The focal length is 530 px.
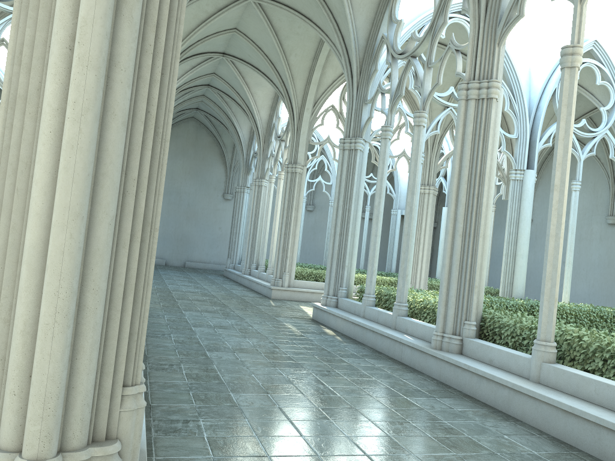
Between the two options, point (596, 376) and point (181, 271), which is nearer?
point (596, 376)

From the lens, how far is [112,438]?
231 centimetres

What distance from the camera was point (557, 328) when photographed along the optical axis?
6170 mm

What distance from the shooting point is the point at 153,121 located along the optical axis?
7.77 ft

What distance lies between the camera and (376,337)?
882 cm

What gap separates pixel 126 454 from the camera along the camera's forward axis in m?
2.35

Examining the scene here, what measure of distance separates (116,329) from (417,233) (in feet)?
51.9

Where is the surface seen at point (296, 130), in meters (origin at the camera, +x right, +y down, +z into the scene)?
(-0.34, -3.03, 16.14)

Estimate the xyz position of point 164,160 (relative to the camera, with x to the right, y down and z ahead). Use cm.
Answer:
(-66, -32, 245)

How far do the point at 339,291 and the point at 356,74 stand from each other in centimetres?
475

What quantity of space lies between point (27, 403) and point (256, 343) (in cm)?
617

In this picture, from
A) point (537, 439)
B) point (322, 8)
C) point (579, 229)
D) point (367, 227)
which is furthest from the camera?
point (367, 227)

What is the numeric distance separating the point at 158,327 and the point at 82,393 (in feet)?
22.1

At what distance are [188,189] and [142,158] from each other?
85.2 feet

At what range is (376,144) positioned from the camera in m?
26.4

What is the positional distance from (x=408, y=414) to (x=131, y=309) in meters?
3.72

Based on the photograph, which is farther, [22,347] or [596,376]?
[596,376]

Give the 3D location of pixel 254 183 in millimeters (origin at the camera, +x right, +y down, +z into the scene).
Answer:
(-2051, -1796, 20554)

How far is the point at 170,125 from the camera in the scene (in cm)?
246

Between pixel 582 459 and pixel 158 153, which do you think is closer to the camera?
pixel 158 153

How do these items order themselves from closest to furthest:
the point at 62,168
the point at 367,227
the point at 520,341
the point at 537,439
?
the point at 62,168, the point at 537,439, the point at 520,341, the point at 367,227

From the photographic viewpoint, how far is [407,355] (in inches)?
307

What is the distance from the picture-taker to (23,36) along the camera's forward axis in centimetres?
225
